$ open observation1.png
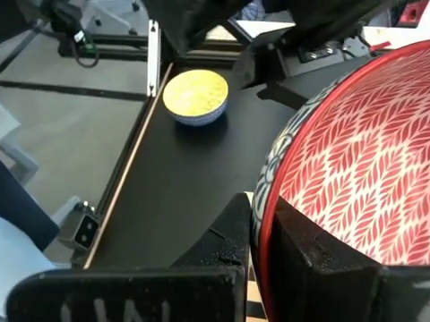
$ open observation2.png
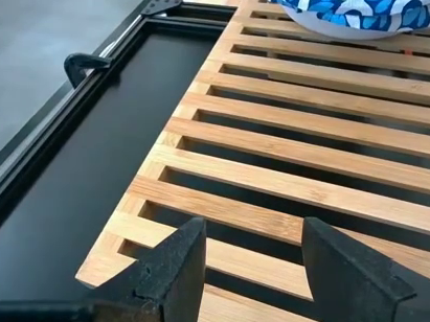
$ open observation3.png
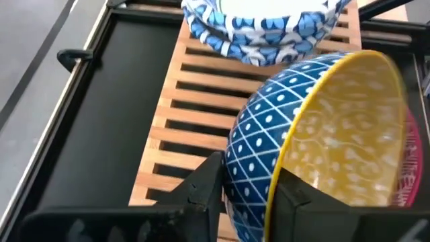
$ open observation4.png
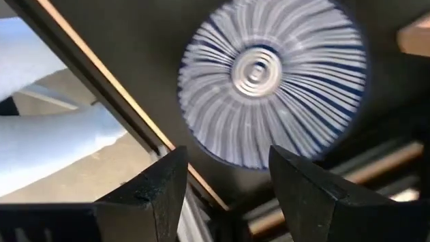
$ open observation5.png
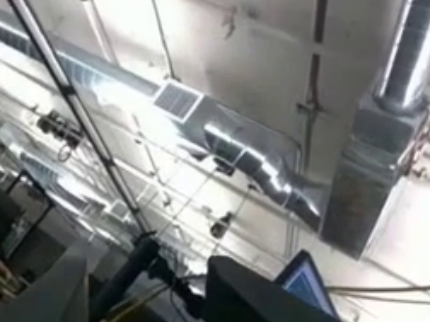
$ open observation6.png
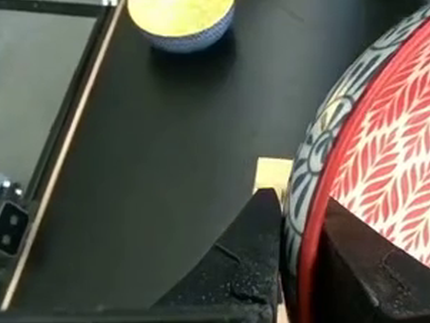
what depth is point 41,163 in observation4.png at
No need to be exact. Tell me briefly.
Roughly 512 mm from the viewpoint.

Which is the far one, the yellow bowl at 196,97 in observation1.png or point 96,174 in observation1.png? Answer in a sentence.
I'd go with point 96,174 in observation1.png.

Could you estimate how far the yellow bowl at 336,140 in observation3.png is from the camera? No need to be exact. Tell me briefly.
Depth: 149 mm.

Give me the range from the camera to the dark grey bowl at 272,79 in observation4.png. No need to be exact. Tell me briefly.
Depth: 182 mm.

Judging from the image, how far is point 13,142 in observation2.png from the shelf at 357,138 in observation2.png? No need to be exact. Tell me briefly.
Around 1829 mm.

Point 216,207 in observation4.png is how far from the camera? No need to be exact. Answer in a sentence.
The camera is 255 mm from point 216,207 in observation4.png.

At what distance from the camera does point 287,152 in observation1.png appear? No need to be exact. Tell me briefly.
83 mm, roughly.

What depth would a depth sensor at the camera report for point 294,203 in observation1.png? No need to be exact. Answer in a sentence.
Point 294,203 in observation1.png sits about 116 mm away.

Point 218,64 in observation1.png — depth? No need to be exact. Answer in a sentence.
It's roughly 627 mm from the lens.

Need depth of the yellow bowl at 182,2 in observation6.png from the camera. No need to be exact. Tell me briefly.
About 533 mm.

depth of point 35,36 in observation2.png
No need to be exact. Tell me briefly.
Around 2266 mm.

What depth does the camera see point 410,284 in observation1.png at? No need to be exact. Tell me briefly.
Roughly 34 mm from the viewpoint.

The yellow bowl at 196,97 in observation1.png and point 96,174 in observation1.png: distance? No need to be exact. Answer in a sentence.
I get 1029 mm.

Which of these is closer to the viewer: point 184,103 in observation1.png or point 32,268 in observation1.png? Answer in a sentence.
Point 184,103 in observation1.png sits closer.

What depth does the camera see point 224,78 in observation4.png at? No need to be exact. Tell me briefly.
Approximately 183 mm.

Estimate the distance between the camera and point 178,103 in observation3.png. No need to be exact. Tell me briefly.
Around 275 mm.

